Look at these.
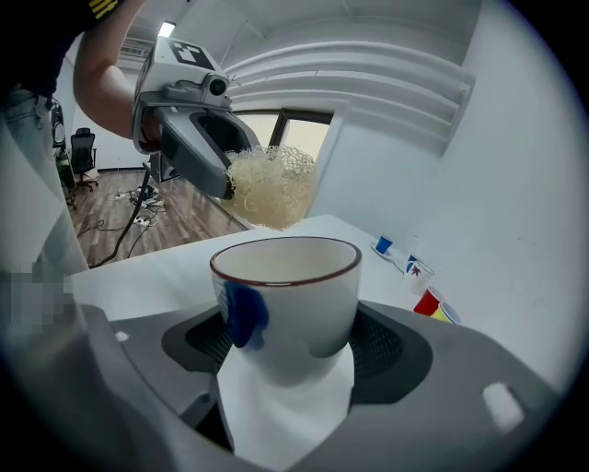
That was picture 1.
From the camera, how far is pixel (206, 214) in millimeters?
1886 mm
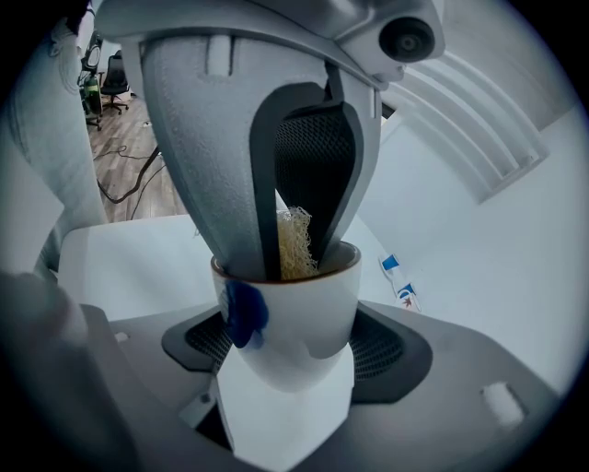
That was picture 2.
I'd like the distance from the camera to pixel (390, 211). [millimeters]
1066 mm
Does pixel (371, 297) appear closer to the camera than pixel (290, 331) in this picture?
No
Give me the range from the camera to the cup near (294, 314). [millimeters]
43 mm
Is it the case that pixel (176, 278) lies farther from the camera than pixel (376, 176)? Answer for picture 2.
No
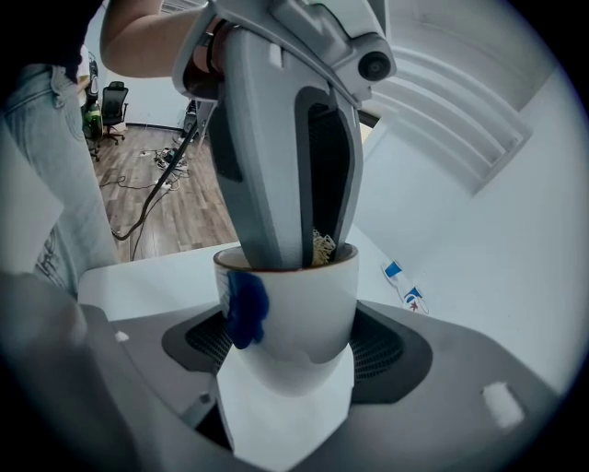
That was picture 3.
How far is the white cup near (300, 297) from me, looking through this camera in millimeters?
52 mm
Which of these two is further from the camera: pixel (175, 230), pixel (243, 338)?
Pixel (175, 230)
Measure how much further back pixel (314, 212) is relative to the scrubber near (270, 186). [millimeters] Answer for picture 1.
1393 mm
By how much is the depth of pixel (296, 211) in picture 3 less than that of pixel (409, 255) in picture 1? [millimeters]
727 mm
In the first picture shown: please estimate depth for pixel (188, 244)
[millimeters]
248 mm
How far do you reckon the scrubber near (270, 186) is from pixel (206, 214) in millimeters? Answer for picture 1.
2252 mm
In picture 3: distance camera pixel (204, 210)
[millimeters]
1403 mm
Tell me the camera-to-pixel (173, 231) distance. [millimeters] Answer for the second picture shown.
185 mm
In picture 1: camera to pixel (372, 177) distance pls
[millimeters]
1089 mm
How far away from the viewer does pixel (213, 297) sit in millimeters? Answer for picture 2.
169 mm
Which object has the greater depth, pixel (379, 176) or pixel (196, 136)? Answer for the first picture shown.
Pixel (379, 176)
